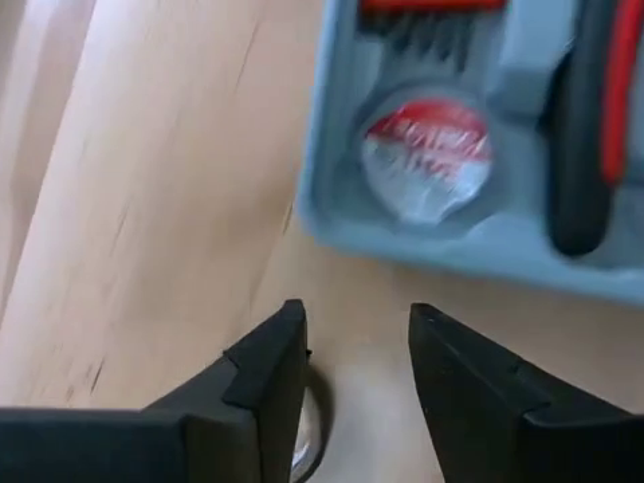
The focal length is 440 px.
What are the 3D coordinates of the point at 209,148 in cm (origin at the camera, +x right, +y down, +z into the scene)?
(-3.7, -3.0, 14.1)

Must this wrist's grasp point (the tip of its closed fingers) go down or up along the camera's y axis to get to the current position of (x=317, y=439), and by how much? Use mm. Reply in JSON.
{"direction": "down", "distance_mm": 42}

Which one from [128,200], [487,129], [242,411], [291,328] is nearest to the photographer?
[242,411]

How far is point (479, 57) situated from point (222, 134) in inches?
3.13

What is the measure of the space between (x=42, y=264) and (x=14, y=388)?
48mm

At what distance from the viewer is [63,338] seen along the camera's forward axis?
0.152 meters

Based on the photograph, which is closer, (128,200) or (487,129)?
(487,129)

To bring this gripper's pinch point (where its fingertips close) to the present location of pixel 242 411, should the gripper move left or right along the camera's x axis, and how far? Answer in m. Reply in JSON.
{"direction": "left", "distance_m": 0.019}

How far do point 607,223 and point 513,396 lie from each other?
0.064 m

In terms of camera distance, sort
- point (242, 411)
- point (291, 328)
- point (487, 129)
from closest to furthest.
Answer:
1. point (242, 411)
2. point (291, 328)
3. point (487, 129)

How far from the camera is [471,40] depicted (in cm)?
11.5

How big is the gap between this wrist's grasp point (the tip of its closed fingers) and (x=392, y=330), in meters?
0.028

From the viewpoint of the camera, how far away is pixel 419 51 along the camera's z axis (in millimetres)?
116

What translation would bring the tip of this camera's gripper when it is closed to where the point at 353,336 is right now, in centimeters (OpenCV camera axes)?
(0.1, 0.9, 2.5)

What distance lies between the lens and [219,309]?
5.60 inches

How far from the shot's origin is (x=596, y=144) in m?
0.102

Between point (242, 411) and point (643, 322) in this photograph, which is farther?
point (643, 322)

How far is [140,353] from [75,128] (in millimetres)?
81

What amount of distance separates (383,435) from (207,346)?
0.207ft

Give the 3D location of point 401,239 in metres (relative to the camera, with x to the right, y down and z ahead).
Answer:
(0.021, -0.001, 0.113)

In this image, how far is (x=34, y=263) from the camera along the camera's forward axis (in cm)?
15.3

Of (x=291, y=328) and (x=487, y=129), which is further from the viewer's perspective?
(x=487, y=129)

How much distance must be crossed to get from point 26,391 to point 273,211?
0.114m

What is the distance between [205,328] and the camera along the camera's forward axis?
5.64 inches

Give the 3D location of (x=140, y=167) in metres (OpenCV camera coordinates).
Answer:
(-0.061, -0.025, 0.146)

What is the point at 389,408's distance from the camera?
5.26 inches

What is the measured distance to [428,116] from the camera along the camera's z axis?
4.40 inches
